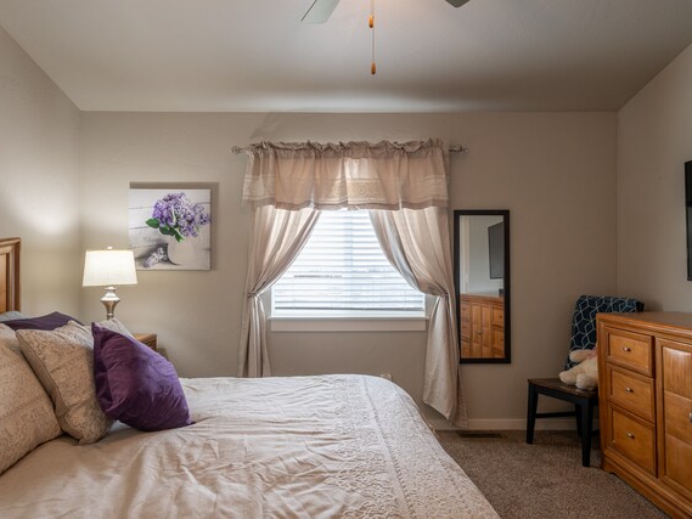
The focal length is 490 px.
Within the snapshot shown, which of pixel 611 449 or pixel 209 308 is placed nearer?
pixel 611 449

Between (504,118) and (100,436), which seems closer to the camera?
(100,436)

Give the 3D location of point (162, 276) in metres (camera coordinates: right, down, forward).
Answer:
(-1.43, 0.13, 3.75)

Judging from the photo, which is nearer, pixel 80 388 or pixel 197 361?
pixel 80 388

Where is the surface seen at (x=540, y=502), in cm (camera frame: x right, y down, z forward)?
(105, 132, 267)

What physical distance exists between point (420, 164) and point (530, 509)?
239 centimetres

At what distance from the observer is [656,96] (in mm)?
3453

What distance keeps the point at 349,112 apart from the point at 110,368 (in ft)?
9.07

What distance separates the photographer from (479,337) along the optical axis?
3855 millimetres

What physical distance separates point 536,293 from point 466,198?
0.93 m

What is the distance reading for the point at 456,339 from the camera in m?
3.78

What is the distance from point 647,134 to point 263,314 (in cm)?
310

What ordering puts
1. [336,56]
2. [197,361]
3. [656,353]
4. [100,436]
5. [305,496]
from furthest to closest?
[197,361], [336,56], [656,353], [100,436], [305,496]

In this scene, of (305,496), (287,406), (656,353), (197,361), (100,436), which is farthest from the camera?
(197,361)

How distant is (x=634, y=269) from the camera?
3.70m

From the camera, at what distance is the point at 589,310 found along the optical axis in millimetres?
3635

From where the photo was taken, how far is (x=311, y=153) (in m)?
3.71

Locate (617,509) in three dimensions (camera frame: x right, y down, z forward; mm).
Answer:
(1429, 1322, 2609)

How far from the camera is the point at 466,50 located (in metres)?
3.13

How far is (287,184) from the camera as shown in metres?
3.71

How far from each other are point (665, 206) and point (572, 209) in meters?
0.66

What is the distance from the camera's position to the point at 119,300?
343 centimetres

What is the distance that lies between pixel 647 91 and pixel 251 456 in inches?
144
